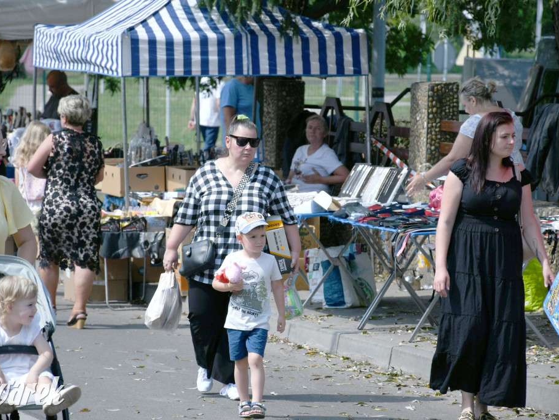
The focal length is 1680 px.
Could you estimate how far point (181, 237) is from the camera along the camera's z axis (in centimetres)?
1107

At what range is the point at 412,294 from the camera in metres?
14.3

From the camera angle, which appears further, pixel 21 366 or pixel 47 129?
pixel 47 129

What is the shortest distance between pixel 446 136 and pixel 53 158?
18.1 ft

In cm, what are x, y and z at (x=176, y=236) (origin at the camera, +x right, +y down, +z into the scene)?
(-68, 18, 1102)

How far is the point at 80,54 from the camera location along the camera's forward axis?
20.3 meters

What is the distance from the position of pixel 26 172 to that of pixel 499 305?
892 centimetres

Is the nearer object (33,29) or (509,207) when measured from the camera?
(509,207)

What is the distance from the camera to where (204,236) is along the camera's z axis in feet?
35.9

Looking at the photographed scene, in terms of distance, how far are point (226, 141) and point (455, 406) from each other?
2352mm

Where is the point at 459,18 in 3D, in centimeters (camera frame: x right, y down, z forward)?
(174, -185, 1620)

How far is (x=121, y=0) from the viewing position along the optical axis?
934 inches

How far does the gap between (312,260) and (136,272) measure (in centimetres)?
251

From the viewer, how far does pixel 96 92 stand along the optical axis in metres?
30.8

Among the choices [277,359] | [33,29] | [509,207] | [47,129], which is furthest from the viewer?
[33,29]

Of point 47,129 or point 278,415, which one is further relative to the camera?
point 47,129

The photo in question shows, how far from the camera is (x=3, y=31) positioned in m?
28.0

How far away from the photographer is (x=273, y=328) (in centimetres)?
1572

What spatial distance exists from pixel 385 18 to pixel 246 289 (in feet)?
37.3

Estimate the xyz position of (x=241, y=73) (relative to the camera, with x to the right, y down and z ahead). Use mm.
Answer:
(-432, -1568, 19297)

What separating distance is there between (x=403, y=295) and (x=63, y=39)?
6.33m

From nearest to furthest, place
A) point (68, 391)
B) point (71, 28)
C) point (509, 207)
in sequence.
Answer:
point (68, 391), point (509, 207), point (71, 28)

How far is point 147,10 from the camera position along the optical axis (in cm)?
1991
